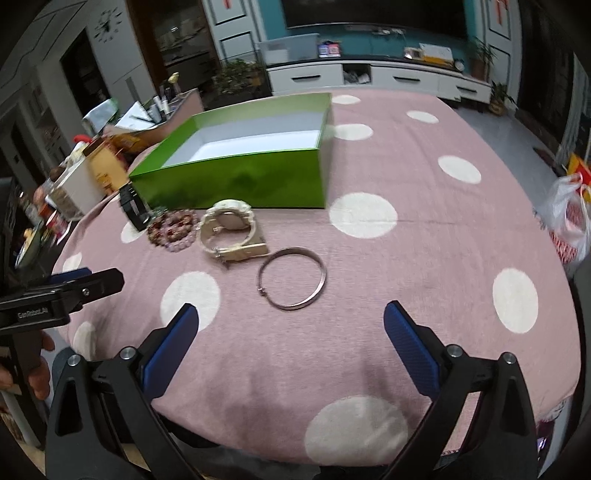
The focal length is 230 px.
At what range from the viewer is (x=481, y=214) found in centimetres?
19.9

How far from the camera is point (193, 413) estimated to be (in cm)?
13.1

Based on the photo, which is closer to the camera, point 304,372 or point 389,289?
point 304,372

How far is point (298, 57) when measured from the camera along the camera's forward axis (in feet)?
4.54

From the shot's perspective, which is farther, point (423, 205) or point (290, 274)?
point (423, 205)

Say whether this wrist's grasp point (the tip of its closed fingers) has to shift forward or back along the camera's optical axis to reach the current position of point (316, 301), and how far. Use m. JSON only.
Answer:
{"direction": "forward", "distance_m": 0.052}

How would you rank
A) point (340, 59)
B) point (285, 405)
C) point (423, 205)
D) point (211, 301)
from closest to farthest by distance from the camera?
point (285, 405)
point (211, 301)
point (423, 205)
point (340, 59)

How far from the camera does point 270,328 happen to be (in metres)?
0.17

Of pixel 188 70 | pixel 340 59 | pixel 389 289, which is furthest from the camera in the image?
pixel 188 70

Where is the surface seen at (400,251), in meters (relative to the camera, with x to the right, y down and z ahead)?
(0.100, 0.011, 0.194)

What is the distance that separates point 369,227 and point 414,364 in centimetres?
16.1

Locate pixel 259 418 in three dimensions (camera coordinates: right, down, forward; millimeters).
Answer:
(-24, 130, 127)

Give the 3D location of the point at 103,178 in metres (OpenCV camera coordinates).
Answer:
(-0.426, -0.139, 0.368)

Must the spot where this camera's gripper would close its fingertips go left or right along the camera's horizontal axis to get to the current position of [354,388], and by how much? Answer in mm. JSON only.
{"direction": "right", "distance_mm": 43}

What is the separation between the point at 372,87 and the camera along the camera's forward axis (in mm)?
1469

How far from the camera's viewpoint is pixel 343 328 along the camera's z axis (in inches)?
6.40

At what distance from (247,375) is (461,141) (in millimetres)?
472

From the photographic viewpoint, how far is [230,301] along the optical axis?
0.640 feet

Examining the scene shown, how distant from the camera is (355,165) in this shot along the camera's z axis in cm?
28.7

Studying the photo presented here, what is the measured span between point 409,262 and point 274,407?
0.16 meters

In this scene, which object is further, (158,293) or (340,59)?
(340,59)

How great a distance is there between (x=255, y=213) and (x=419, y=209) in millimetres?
187

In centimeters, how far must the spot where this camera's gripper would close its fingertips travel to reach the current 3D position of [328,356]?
6.0

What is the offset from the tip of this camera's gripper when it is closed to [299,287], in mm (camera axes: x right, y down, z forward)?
(5, 4, 63)

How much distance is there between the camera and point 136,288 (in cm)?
22.2

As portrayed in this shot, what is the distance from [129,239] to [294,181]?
0.871 feet

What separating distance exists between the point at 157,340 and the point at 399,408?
0.16 metres
